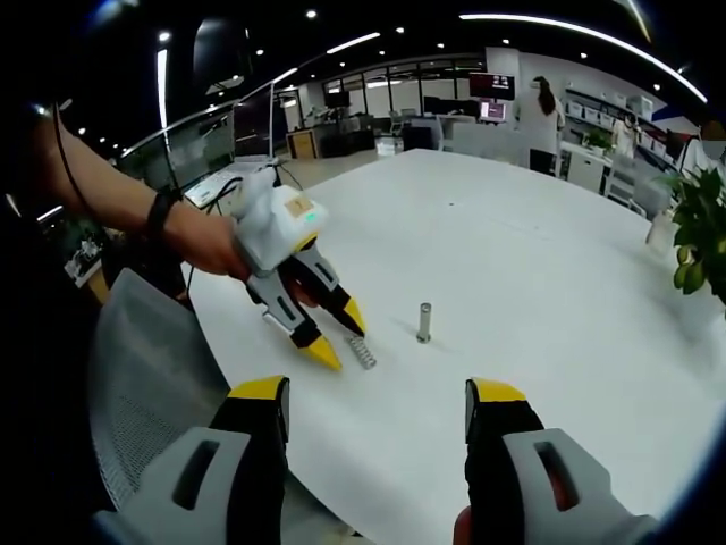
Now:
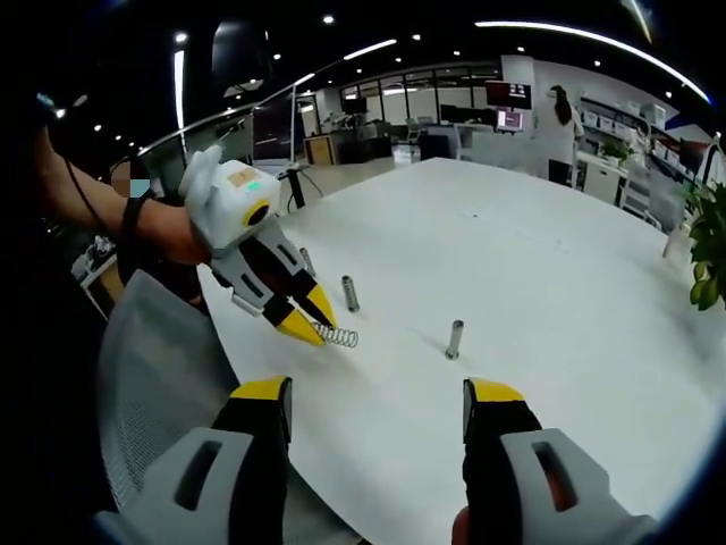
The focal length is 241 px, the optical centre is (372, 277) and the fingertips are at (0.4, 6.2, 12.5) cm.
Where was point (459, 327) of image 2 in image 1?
[427, 309]
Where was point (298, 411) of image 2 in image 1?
[295, 410]
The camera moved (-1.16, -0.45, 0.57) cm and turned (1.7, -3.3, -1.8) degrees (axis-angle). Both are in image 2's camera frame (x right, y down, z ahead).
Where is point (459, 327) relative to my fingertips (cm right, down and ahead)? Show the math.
Same point in image 1: (427, 309)
Lens distortion: too large to triangulate
Estimated depth ≈ 23.0 cm
Right of the camera ≈ 8.9 cm
Down from the camera ≈ 5.1 cm
Offset = (right, down, depth) - fingertips = (8.9, 5.1, 23.0) - (0.4, 6.2, 12.5) = (8.5, -1.1, 10.5) cm
Between the fingers? no
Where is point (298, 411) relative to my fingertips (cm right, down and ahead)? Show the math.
Same point in image 1: (295, 410)
Lens distortion: too large to triangulate
Estimated depth ≈ 23.1 cm
Right of the camera ≈ -8.2 cm
Down from the camera ≈ 15.0 cm
Offset = (right, down, depth) - fingertips = (-8.2, 15.0, 23.1) - (0.4, 6.2, 12.5) = (-8.6, 8.8, 10.6) cm
Between the fingers? no
